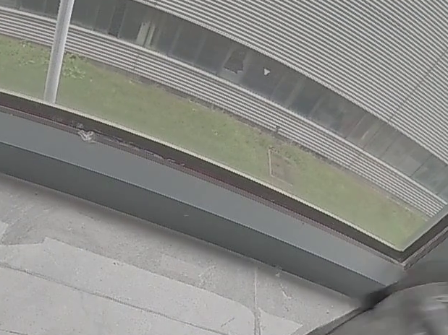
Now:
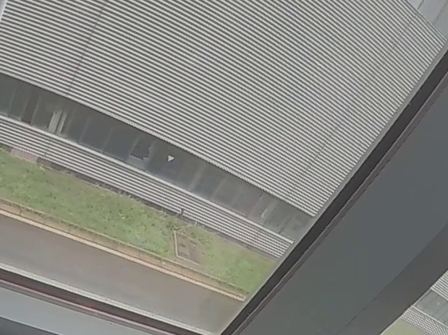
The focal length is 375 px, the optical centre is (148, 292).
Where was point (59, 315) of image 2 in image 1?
[251, 209]
